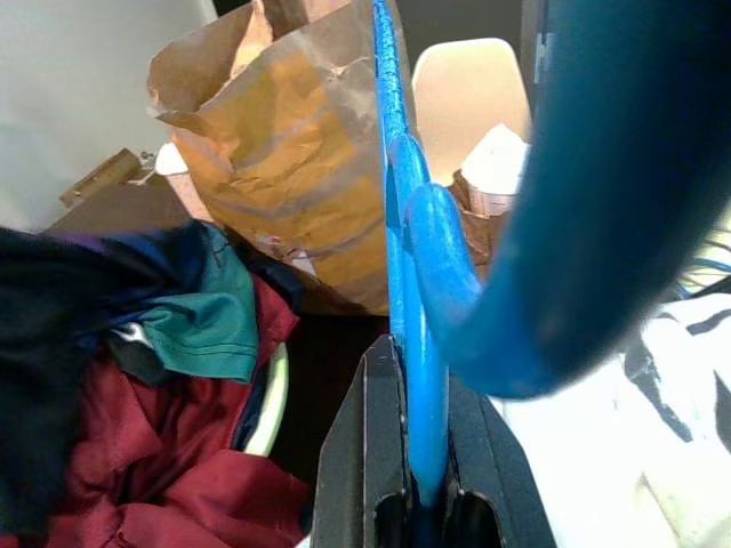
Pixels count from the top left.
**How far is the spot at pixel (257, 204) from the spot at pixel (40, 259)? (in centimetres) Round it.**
My estimate is 13cm.

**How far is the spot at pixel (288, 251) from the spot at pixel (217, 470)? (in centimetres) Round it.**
My estimate is 15cm.

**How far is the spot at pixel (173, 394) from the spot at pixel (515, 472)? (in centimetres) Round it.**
My estimate is 24cm.

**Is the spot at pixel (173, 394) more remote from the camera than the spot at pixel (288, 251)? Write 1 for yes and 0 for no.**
0

